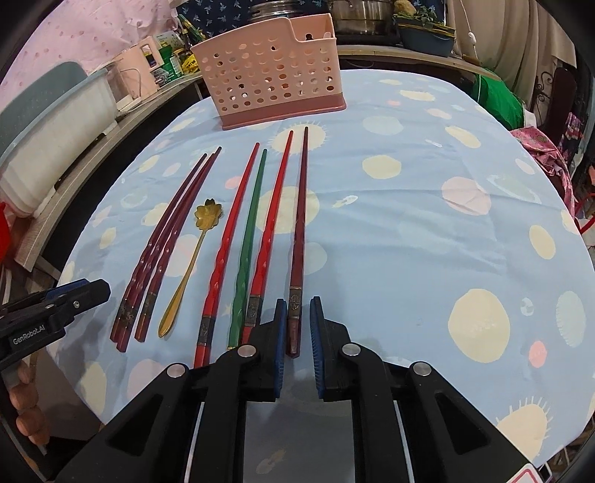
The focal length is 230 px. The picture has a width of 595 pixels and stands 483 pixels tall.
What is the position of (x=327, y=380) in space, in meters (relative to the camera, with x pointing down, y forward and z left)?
(0.043, 0.066, -0.009)

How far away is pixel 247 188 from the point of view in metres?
0.201

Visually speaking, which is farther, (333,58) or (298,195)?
(333,58)

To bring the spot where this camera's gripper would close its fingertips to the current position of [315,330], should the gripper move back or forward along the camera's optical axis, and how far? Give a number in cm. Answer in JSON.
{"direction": "back", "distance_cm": 3.5}

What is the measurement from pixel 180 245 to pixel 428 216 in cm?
19.8

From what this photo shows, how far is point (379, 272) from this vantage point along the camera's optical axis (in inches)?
5.19

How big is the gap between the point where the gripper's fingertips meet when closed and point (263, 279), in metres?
0.032

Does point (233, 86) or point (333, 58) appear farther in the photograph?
point (233, 86)

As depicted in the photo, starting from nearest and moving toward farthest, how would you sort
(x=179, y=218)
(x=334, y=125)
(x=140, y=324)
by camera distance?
(x=140, y=324) → (x=179, y=218) → (x=334, y=125)

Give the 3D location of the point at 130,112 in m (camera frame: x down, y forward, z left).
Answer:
(-0.392, 0.432, 0.480)

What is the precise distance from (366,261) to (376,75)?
1.518 feet

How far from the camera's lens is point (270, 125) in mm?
270

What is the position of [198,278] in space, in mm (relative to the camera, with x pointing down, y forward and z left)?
(21, 155, 73)

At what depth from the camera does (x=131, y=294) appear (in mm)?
157

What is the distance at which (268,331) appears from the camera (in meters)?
0.092

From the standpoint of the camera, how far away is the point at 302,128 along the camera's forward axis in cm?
24.7

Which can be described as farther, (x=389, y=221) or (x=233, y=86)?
(x=233, y=86)

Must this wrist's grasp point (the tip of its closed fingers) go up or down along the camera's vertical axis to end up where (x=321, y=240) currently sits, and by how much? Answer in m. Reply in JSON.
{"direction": "up", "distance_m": 0.042}

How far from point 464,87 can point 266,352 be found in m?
1.097

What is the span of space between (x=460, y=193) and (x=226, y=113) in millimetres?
309

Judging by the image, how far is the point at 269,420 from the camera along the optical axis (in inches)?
3.74

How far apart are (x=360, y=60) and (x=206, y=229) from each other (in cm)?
80.0

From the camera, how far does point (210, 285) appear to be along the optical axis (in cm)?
14.5

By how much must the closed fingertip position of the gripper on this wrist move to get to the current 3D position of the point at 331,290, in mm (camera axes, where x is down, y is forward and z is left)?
(-13, 3, -18)

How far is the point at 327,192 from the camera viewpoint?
178 millimetres

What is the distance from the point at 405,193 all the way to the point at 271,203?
106 millimetres

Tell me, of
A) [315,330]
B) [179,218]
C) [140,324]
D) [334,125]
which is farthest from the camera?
[334,125]
